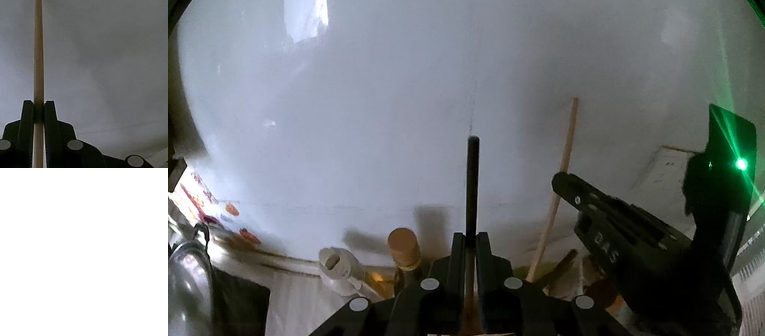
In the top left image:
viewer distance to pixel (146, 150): 244 millimeters
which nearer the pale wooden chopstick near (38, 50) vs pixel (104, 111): The pale wooden chopstick near (38, 50)
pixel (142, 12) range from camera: 118 millimeters
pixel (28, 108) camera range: 110 millimeters
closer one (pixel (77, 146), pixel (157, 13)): Pixel (77, 146)
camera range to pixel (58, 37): 128 millimeters
